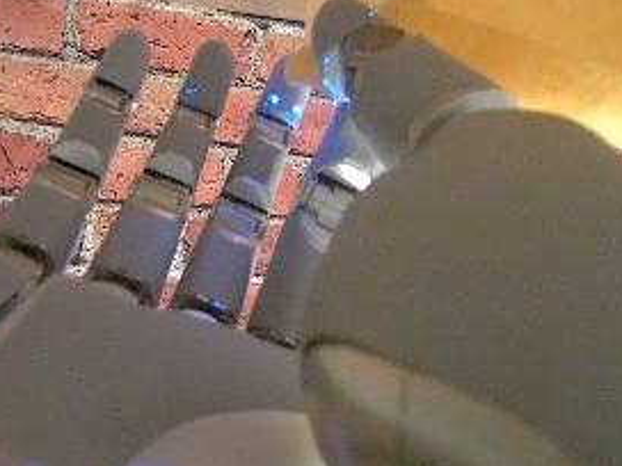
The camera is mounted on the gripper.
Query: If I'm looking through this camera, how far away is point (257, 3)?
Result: 0.488 metres
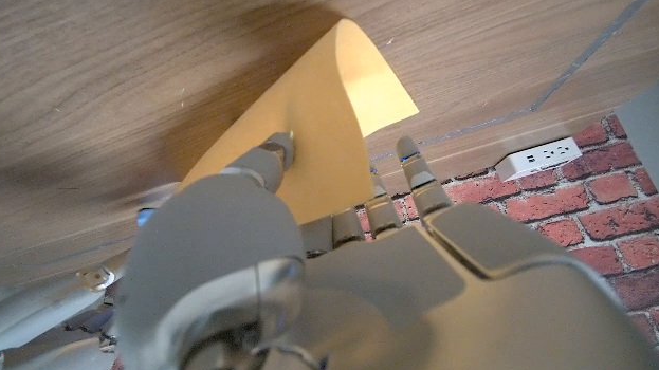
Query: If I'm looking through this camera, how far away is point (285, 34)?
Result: 0.184 metres
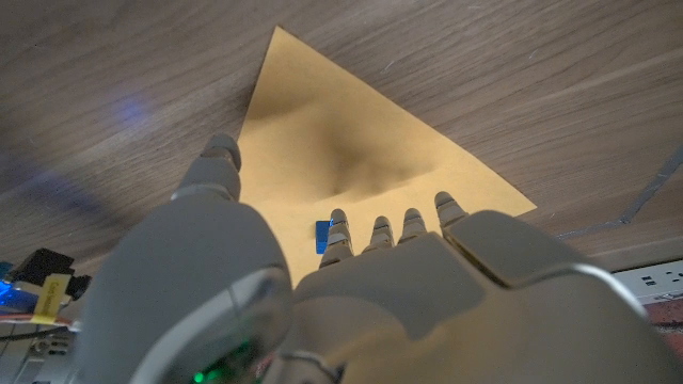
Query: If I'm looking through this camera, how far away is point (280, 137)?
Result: 0.204 metres
